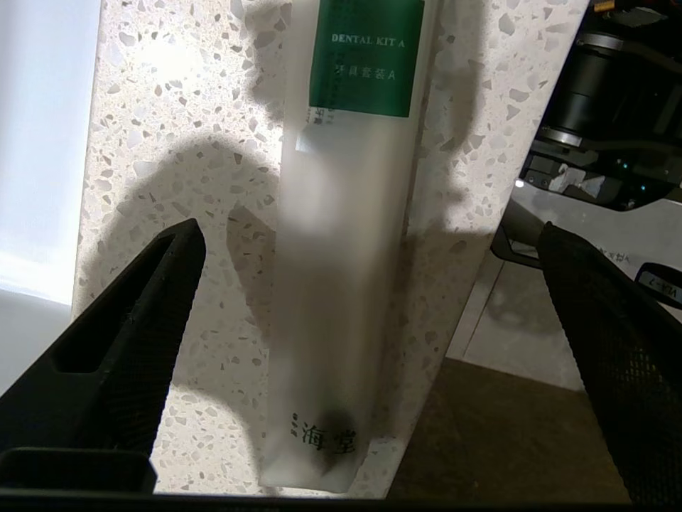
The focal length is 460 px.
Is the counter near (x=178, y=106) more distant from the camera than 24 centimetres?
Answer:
No
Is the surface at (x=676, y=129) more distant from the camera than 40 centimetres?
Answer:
Yes
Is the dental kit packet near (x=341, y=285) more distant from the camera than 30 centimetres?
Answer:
No
